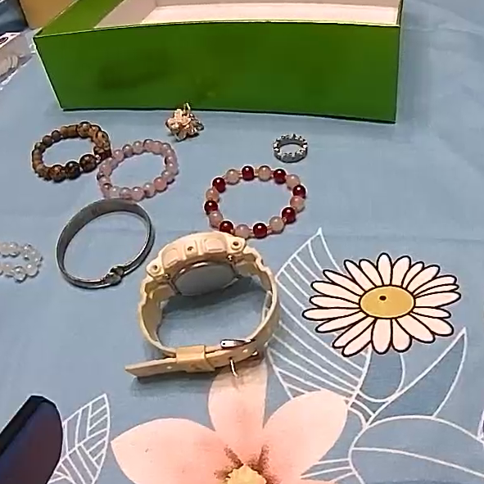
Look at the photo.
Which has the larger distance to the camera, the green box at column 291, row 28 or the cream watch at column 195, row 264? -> green box
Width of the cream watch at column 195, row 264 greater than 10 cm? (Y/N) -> N
